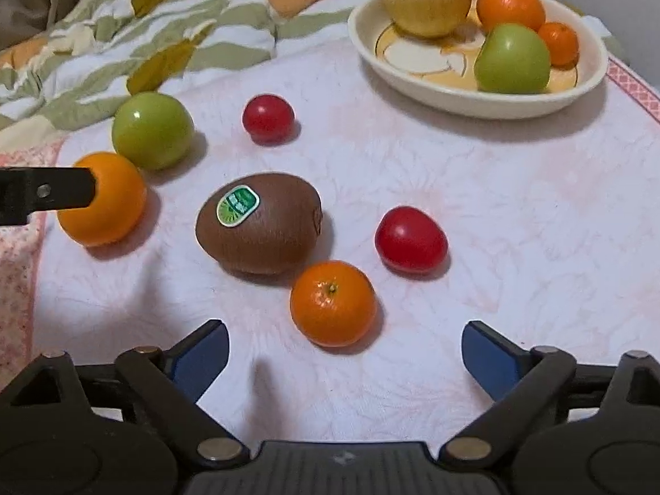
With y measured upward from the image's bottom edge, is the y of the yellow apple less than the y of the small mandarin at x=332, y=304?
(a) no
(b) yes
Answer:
a
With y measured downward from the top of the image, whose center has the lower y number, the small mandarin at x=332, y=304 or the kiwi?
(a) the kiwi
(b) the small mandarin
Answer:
a
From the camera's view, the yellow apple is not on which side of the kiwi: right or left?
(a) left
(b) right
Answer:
a
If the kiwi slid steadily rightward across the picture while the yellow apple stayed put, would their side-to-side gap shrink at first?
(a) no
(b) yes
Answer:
b
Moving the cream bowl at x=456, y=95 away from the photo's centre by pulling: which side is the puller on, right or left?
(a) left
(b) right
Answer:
b
